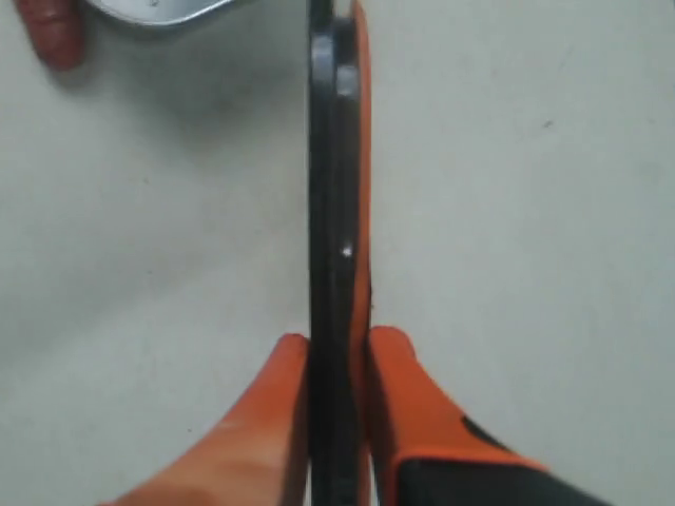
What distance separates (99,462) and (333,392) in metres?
0.238

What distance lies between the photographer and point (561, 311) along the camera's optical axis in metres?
0.406

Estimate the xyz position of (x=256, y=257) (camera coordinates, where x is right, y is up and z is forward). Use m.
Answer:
(-0.048, -0.016, 0.315)

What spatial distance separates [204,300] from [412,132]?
0.179 m

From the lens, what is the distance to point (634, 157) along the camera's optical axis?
17.39 inches

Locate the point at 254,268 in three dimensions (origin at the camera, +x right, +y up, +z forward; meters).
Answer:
(-0.049, -0.023, 0.314)

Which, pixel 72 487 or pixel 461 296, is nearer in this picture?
pixel 72 487

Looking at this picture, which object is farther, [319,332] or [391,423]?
[319,332]

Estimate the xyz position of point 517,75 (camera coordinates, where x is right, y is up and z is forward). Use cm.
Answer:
(13.8, 11.8, 39.7)

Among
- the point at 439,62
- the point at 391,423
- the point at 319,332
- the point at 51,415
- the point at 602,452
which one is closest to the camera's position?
the point at 391,423

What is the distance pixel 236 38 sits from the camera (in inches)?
12.41

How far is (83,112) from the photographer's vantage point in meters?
0.281

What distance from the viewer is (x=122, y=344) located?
286 mm

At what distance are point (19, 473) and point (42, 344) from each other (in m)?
0.067

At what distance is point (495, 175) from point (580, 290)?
0.119 m

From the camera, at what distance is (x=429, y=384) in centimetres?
9.0

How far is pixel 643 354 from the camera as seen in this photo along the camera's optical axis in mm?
437

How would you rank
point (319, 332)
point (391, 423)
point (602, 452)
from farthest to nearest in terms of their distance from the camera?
point (602, 452) > point (319, 332) > point (391, 423)

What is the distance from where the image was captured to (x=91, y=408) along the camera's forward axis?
28.2 cm

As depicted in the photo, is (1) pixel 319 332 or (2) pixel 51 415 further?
(2) pixel 51 415

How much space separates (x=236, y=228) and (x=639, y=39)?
38.6 cm

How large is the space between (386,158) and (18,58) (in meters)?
0.217

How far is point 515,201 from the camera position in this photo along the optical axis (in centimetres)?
39.2
